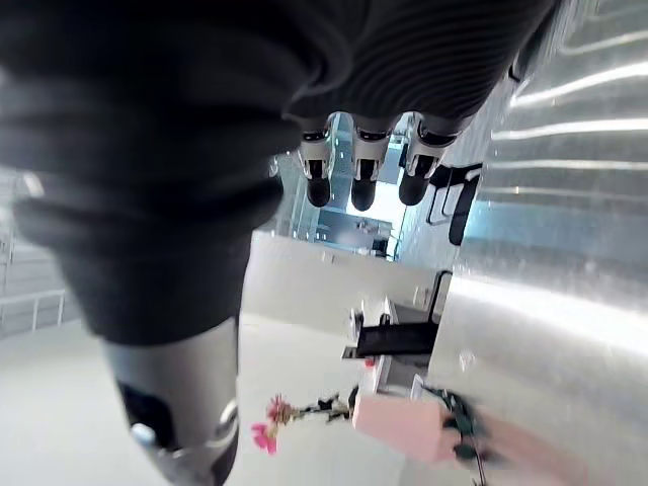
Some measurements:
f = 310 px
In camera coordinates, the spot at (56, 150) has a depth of 0.043 meters.
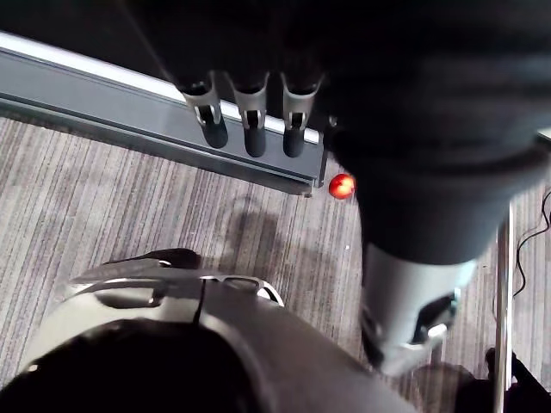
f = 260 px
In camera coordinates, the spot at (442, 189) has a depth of 0.058 meters.
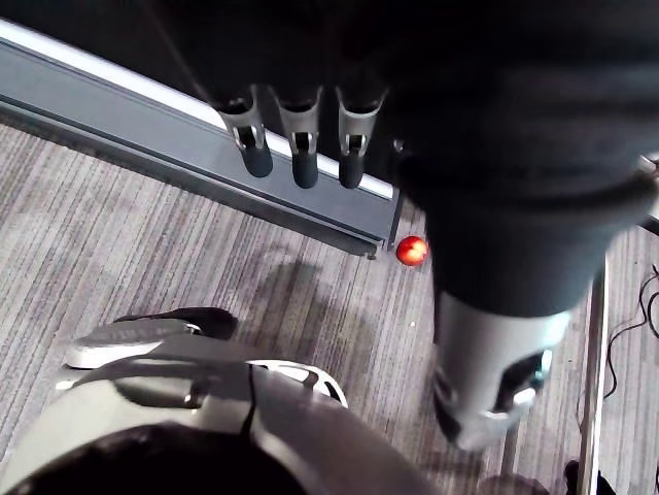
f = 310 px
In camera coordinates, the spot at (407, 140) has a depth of 0.065 meters.
